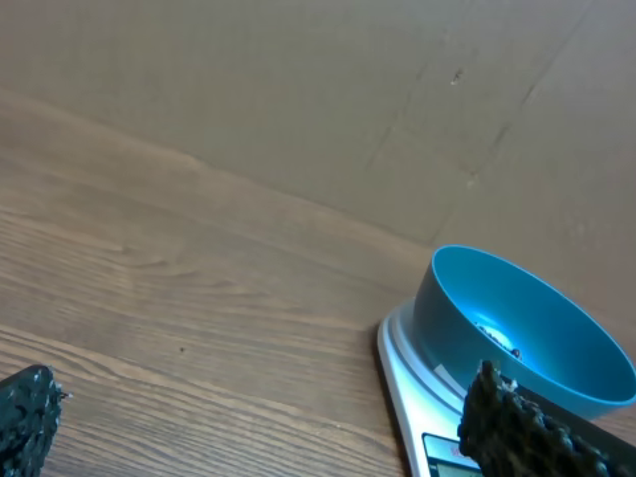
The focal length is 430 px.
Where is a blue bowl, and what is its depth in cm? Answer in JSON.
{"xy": [484, 300], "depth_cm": 41.8}
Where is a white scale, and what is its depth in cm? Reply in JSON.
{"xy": [428, 396], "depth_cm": 33.3}
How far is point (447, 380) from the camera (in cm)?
32.1
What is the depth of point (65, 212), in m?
0.392
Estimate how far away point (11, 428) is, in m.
0.080
